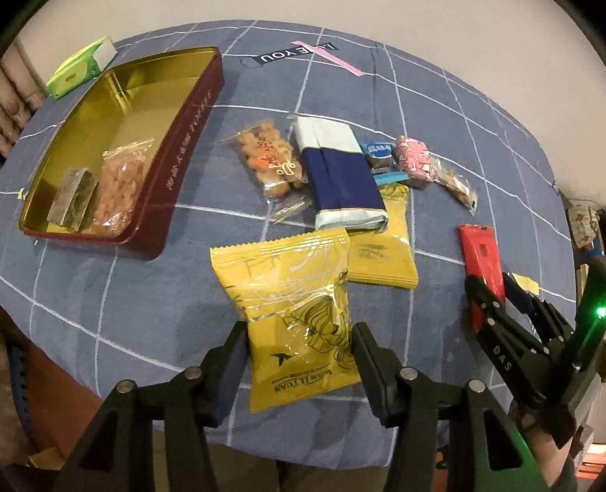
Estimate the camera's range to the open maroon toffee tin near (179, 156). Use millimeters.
171 millimeters
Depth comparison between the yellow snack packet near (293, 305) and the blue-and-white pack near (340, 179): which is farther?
The blue-and-white pack
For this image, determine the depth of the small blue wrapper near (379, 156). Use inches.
7.5 inches
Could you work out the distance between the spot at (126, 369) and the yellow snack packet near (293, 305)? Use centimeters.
15.3 centimeters
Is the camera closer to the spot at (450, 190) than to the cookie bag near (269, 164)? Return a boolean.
False
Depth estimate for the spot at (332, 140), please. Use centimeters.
18.5 centimeters
